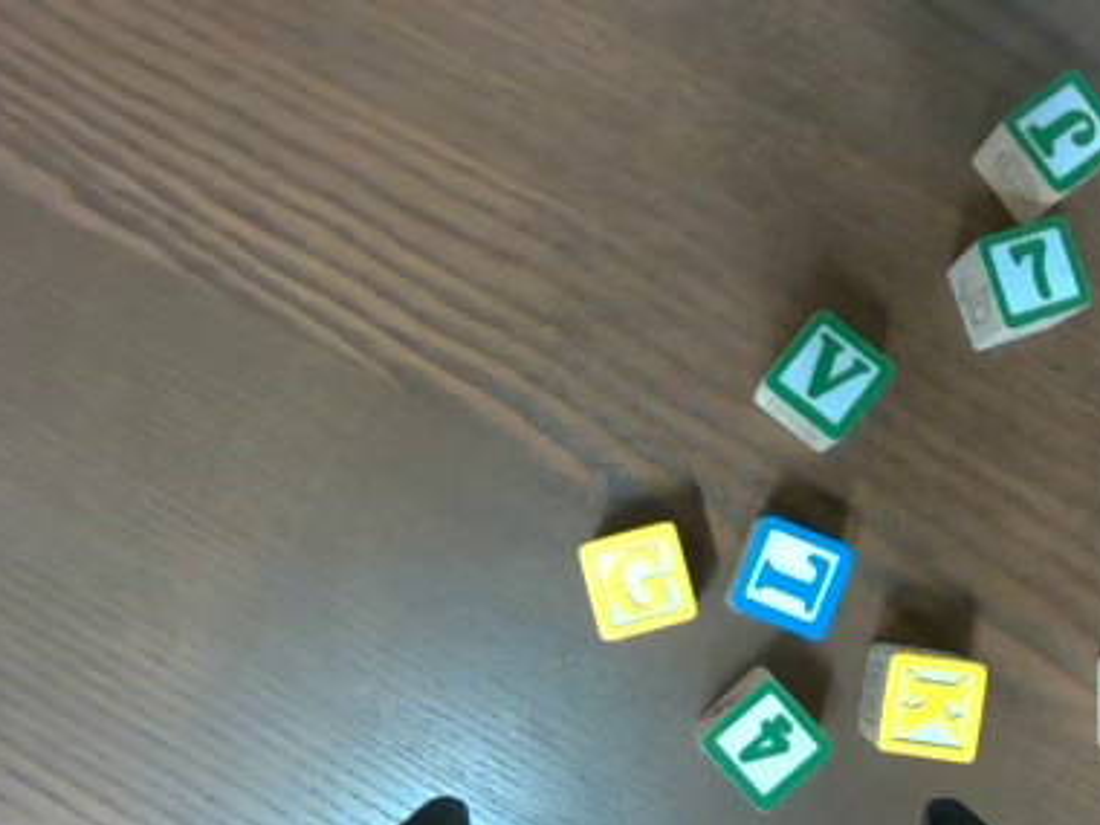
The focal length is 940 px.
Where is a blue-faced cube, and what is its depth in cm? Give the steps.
Position in the image: (797, 565)
Edges: (743, 559), (840, 596)
Span in pixels = √((840 − 743)² + (596 − 559)²) = 104 px
True span ≈ 3.1 cm
Distance = focal length × true span / span in pixels = 940 × 3.1 / 104 = 28.0 cm
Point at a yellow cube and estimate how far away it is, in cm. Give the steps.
Position in the image: (635, 574)
Edges: (625, 534), (650, 630)
Span in pixels = √((650 − 625)² + (630 − 534)²) = 99 px
True span ≈ 3.0 cm
Distance = focal length × true span / span in pixels = 940 × 3.0 / 99 = 28.5 cm
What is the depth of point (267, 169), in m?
0.314
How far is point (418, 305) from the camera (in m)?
0.314
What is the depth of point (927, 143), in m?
0.320
